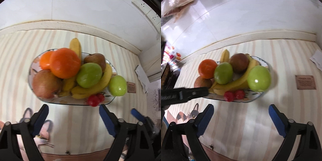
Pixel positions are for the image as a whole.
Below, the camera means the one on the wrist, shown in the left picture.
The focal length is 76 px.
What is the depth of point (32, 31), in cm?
24.7
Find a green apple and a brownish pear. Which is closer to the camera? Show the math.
Green apple: at (88, 74), depth ≈ 15.2 cm
Brownish pear: at (96, 59), depth ≈ 17.9 cm
Comparison: 15.2 < 17.9
Closer: green apple
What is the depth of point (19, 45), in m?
0.221
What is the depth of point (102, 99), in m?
0.191
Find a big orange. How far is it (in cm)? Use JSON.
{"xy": [64, 63], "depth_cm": 12.9}
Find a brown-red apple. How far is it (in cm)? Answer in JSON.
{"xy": [47, 84], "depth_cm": 14.1}
